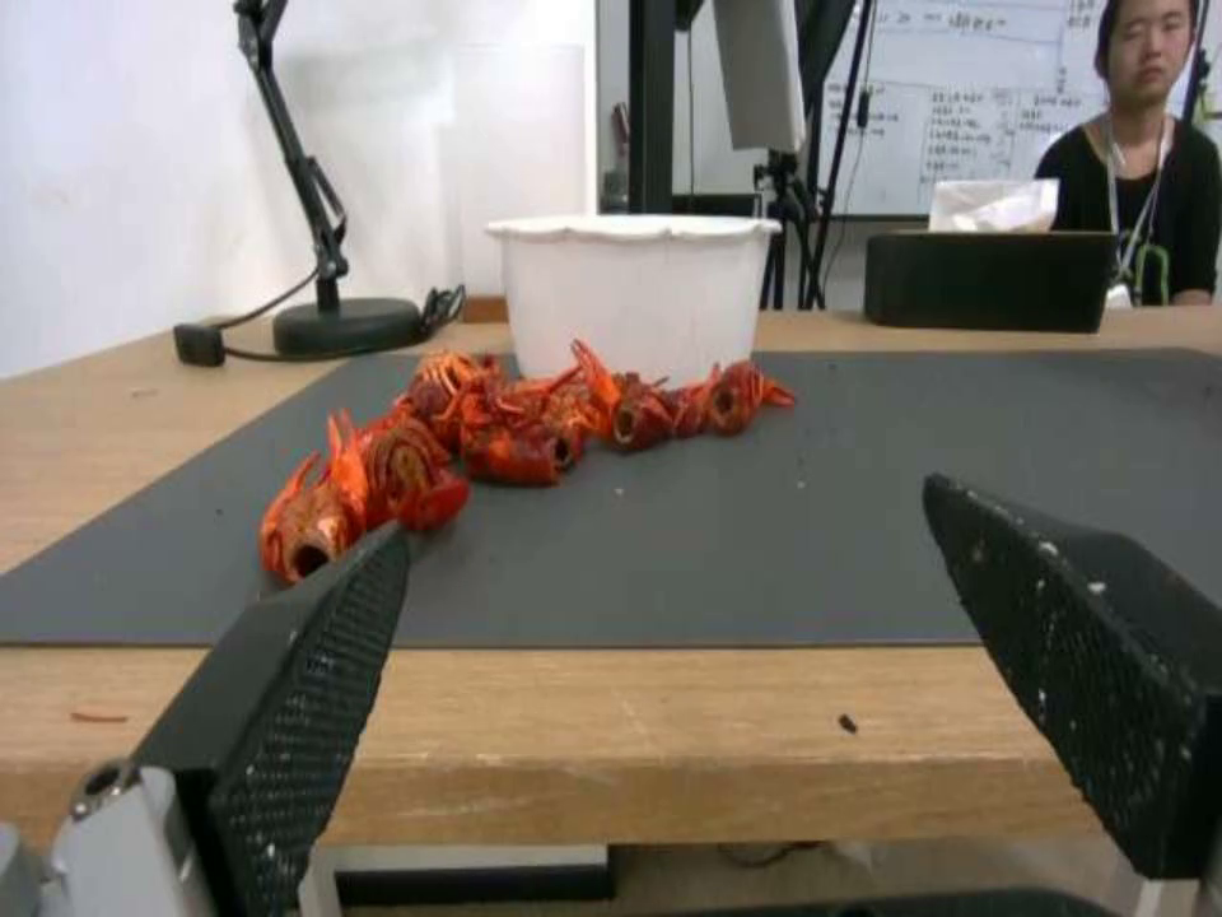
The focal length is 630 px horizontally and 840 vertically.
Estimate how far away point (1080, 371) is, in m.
0.519
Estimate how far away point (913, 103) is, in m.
2.340
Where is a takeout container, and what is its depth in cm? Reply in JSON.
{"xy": [660, 291], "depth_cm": 39.6}
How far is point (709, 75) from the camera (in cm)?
249.1
